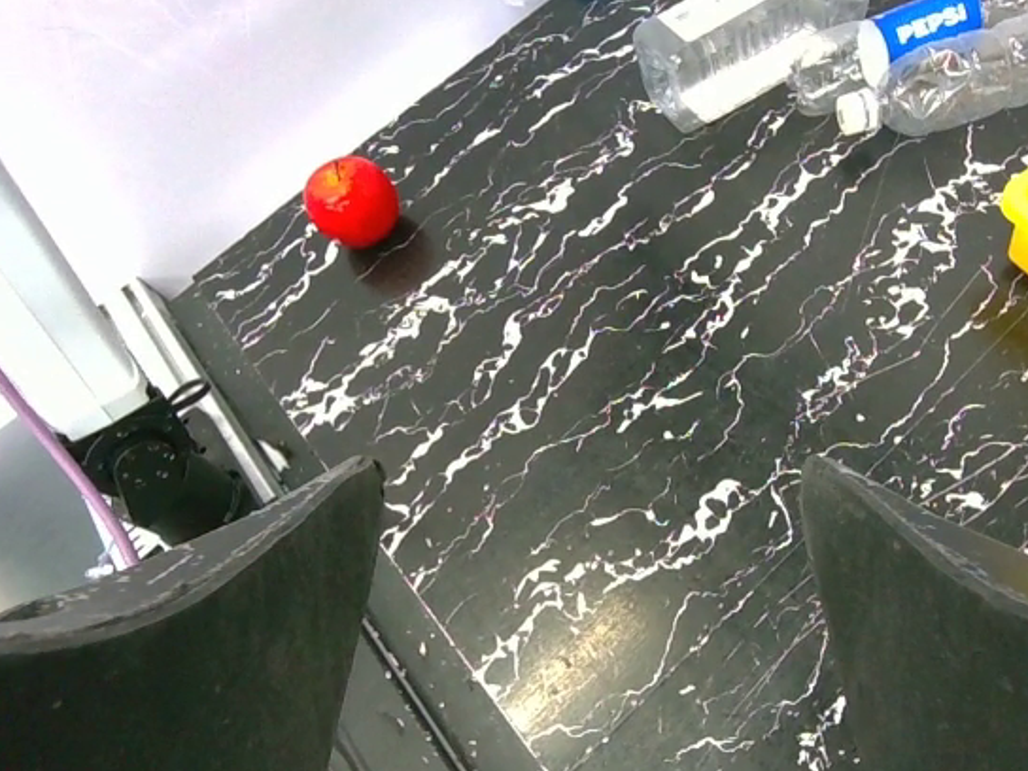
<question>Does a leftward nudge carry the white cap at 856,110 away from the centre or toward the centre of the image?</question>
<answer>toward the centre</answer>
<question>Which is safer from a crop that removes the bottom part of the photo, the red apple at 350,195 or the bottle at 719,48?</question>
<answer>the bottle</answer>
<question>If someone blew on the red apple from the side facing away from the middle of the photo, which way would it drift in the image, left or right?</question>
<answer>right</answer>
<question>Would shoving the white cap at 856,110 leftward bring it closer to the middle of the picture?</question>
<answer>yes</answer>
<question>If the bottle at 719,48 were mistakenly moved to exactly where the red apple is, would it shift to the right or left?</question>
<answer>left</answer>
